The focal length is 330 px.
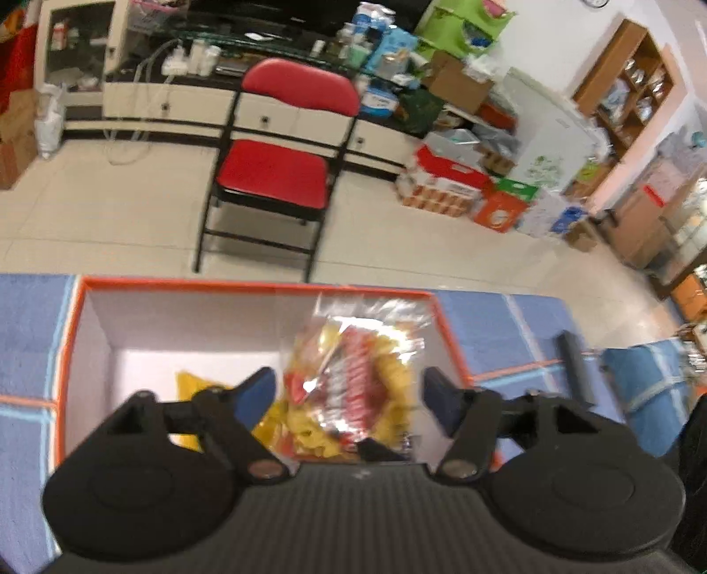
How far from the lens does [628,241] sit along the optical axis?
3.078 m

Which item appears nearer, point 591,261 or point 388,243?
point 388,243

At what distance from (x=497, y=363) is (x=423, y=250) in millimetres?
924

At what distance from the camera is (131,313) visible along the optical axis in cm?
20.2

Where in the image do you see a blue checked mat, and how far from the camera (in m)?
(508, 327), 0.499 m

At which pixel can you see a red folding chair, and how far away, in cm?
(279,172), 75.6 cm

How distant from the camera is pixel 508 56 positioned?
1534mm

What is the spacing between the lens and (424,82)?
131.4cm

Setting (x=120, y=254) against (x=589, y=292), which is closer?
(x=120, y=254)

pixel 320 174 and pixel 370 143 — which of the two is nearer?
pixel 320 174

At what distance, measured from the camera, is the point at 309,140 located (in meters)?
1.263

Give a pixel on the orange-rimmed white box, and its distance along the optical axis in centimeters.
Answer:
(248, 286), 22.3 centimeters

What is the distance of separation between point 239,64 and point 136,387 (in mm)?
1293

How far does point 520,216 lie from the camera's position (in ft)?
5.892

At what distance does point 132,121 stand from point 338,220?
0.954 meters

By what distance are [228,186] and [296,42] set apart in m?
0.924

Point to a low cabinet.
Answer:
(177,111)

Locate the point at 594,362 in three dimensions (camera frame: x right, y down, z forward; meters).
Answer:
(0.489, 0.149, 0.567)

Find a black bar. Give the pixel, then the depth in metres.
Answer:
[575,367], 0.472 metres

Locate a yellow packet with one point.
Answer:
(190, 389)

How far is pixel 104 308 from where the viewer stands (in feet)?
0.615

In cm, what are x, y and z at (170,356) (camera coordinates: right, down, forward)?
(-17.3, 5.7, 25.3)

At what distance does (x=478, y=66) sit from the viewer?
48.43 inches
